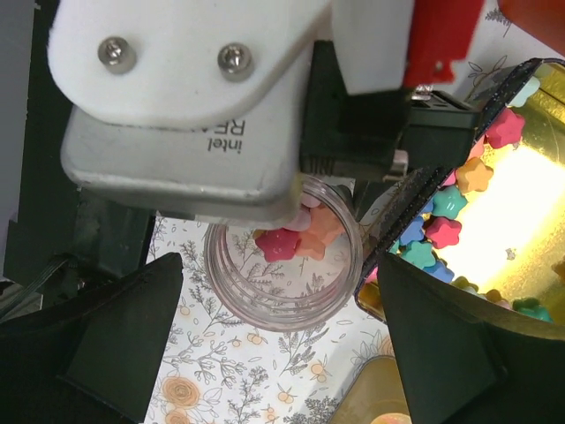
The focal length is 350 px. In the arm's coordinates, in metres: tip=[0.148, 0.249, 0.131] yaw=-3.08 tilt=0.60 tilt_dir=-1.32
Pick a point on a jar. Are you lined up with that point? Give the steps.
Jar: pixel (275, 308)
Going straight down, the gripper lands at: (290, 230)
Gap right in the image ≈ -0.003 m
Gap up in the image ≈ -0.027 m
Image right, in the arm's axes = (cos(yaw), sin(yaw)) = (cos(-3.08), sin(-3.08)) = (-0.998, -0.062)
Image up, in the arm's axes = (-sin(yaw), cos(yaw)) = (0.062, -0.998)
Move = gap right × image right + gap up × image up = -0.003 × (-0.998, -0.062) + (-0.027) × (0.062, -0.998) = (0.001, 0.027) m
Goal = tip + move = (0.148, 0.249) + (0.001, 0.027) = (0.149, 0.276) m
Length of the move = √(0.001² + 0.027²) = 0.027 m
Lined up (within 0.02 m)? 0.027 ≥ 0.02, so no
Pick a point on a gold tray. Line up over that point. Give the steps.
Gold tray: pixel (508, 251)
Going straight down, the gripper lands at: (290, 230)
Gap right in the image ≈ 0.151 m
Gap up in the image ≈ -0.035 m
Image right, in the arm's axes = (cos(yaw), sin(yaw)) = (cos(-3.08), sin(-3.08)) = (-0.998, -0.062)
Image up, in the arm's axes = (-sin(yaw), cos(yaw)) = (0.062, -0.998)
Move = gap right × image right + gap up × image up = 0.151 × (-0.998, -0.062) + (-0.035) × (0.062, -0.998) = (-0.153, 0.026) m
Goal = tip + move = (0.148, 0.249) + (-0.153, 0.026) = (-0.005, 0.275) m
Length of the move = √((-0.153)² + 0.026²) = 0.155 m
Lined up already (within 0.02 m)? 0.155 ≥ 0.02, so no
